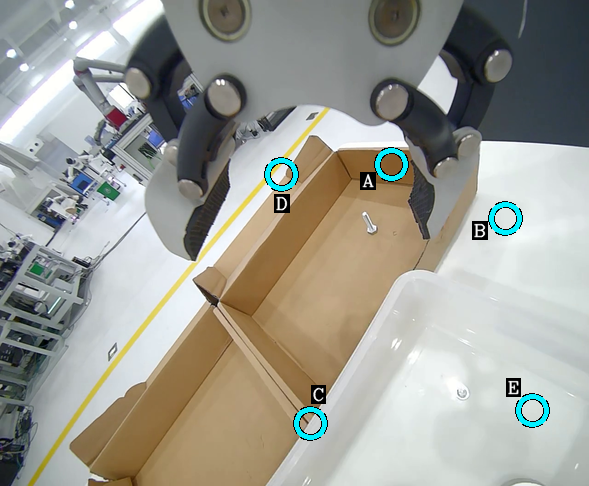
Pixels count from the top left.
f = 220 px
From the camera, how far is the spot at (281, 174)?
202.9 cm or so.
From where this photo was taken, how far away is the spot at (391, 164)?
I'd estimate 33.0 cm.
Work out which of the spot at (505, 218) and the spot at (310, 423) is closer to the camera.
The spot at (310, 423), it seems.
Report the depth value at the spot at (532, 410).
Somewhere near 16.1 cm.
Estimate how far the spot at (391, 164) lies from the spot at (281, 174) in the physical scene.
My estimate is 182.8 cm.
